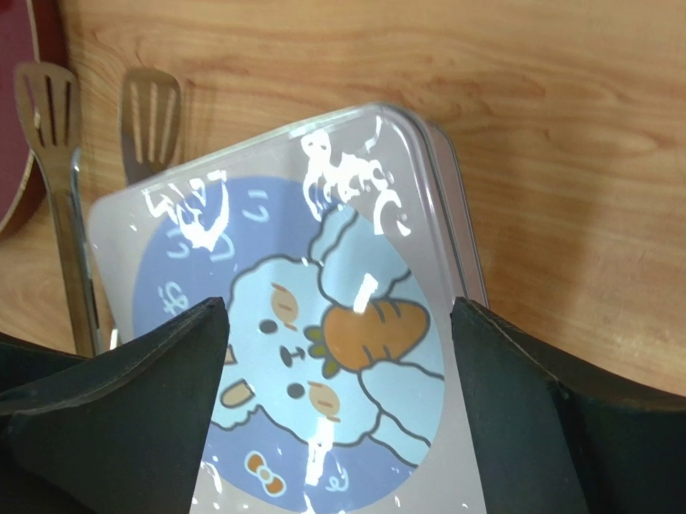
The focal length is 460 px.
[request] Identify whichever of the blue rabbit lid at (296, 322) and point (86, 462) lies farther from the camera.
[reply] blue rabbit lid at (296, 322)
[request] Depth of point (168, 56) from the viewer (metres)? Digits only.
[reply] 0.287
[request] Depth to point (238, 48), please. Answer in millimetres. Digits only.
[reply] 266
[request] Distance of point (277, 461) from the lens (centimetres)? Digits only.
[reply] 22.4
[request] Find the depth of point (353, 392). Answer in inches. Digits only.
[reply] 7.9
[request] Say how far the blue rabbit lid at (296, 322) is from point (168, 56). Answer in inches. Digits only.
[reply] 7.8
